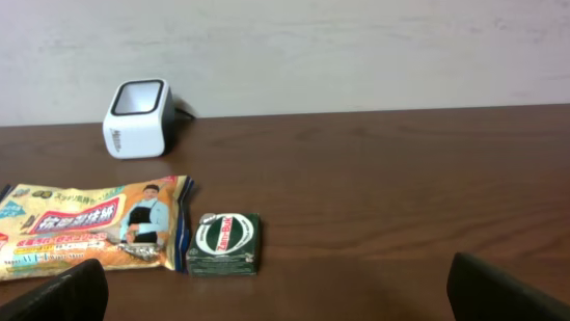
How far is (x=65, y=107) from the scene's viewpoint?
2.008 feet

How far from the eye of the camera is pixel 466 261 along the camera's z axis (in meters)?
0.089

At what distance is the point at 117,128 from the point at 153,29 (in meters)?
0.182

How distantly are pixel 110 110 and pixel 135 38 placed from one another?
0.141 meters

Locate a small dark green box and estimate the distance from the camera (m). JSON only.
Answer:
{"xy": [222, 243], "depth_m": 0.304}

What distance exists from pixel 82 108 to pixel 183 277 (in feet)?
1.537

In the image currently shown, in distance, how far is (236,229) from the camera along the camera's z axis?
31.8cm

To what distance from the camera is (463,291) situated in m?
0.089

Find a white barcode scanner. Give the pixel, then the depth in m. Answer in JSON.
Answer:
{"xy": [136, 117], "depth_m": 0.473}

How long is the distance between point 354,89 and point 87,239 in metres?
0.457

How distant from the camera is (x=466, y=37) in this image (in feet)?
1.766

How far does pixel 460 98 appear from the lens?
1.933 ft

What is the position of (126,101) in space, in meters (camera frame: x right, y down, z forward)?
(-0.243, -0.090, 0.504)

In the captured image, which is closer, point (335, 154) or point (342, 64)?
point (335, 154)

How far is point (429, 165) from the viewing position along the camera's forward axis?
446 millimetres

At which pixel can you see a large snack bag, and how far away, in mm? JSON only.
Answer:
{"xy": [73, 233], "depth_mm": 303}

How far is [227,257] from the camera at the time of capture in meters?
0.294

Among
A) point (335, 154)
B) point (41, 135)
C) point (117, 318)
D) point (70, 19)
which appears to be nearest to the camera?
point (117, 318)

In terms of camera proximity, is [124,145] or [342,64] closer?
[124,145]

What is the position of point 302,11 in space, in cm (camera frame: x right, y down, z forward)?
(2.7, -22.8, 52.2)
